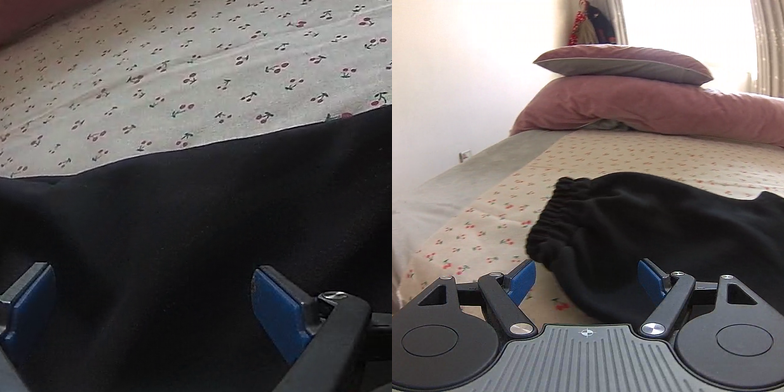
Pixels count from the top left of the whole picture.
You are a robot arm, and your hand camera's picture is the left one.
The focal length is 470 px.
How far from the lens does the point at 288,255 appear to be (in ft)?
0.664

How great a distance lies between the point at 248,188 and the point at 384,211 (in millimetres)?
68

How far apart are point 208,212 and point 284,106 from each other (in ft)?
0.377

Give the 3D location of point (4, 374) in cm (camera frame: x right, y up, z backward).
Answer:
(-2.9, -2.8, -6.6)

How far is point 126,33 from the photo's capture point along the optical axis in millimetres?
530

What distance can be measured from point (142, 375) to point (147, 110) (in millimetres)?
230

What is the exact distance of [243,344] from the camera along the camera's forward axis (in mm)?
191

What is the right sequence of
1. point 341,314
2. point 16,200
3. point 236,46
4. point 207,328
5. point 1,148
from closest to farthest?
point 341,314 → point 207,328 → point 16,200 → point 236,46 → point 1,148

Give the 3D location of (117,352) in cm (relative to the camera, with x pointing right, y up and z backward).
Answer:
(-3.5, -7.3, -20.9)

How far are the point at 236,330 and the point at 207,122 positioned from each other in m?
0.175

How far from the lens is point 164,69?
16.18 inches

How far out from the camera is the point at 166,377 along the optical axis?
0.194 meters

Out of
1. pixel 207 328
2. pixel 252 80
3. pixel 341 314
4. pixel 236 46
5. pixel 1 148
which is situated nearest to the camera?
pixel 341 314

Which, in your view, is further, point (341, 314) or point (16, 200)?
point (16, 200)

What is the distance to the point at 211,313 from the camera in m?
0.204

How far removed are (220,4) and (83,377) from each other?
412mm

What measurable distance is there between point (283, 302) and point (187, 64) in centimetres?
32.4

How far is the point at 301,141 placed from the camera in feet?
0.772

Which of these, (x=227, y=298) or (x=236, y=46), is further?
(x=236, y=46)

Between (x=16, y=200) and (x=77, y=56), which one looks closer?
(x=16, y=200)

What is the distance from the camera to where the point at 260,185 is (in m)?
0.231

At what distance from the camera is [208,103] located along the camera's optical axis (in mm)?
347

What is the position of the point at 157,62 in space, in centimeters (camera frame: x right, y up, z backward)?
(-3.5, 12.4, -42.9)
